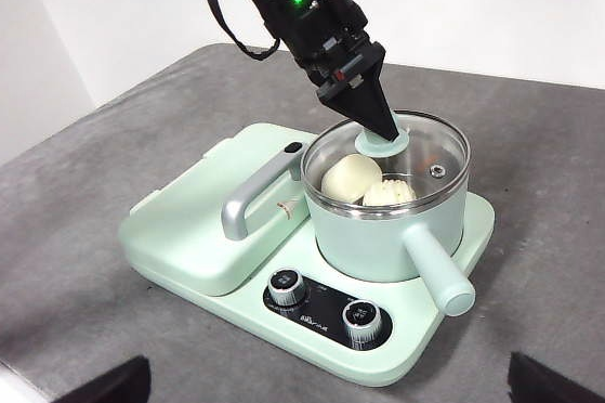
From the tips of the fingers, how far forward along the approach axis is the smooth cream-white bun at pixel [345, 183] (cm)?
The smooth cream-white bun at pixel [345, 183] is 36.5cm ahead.
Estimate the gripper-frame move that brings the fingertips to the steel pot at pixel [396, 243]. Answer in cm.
In the end effector's own frame, reaching the steel pot at pixel [396, 243] takes a move of 5.8cm to the right, 7.3cm down and 29.3cm forward.
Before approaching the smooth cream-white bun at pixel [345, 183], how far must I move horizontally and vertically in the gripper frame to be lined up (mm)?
To line the gripper up with the smooth cream-white bun at pixel [345, 183] in its own frame, it should move 16mm to the right and 37mm down.
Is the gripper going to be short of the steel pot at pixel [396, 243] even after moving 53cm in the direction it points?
no
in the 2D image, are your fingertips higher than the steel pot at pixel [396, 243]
No.
